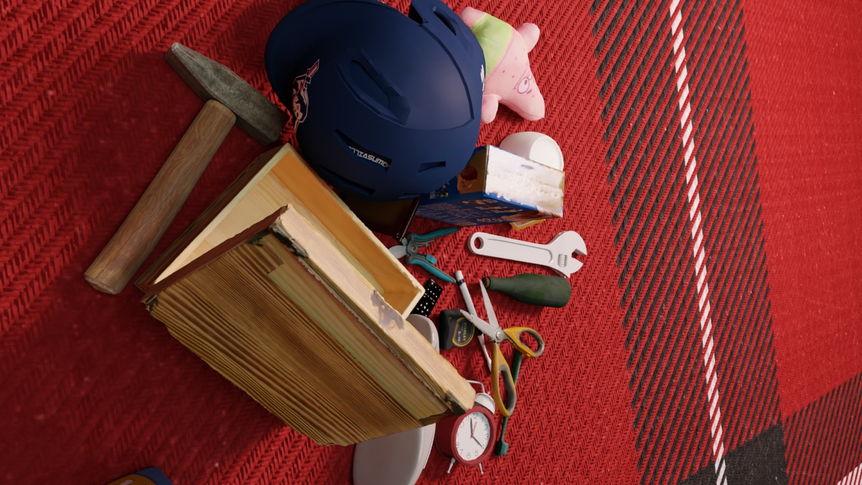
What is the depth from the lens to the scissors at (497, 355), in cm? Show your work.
Edges: (480, 280), (507, 417)
Actual size parallel to the image plane ~ 22.3 cm
Size in the image = sqrt((507 - 480)**2 + (417 - 280)**2) = 140 px
Focal length ~ 620 px
Distance from the camera = focal length * actual size / size in the image = 620 * 22.3 / 140 = 98.8 cm
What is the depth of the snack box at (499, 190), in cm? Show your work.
Edges: (416, 209), (563, 196)
Actual size parallel to the image plane ~ 21.1 cm
Size in the image = sqrt((563 - 416)**2 + (209 - 196)**2) = 148 px
Distance from the camera = focal length * actual size / size in the image = 620 * 21.1 / 148 = 88.4 cm
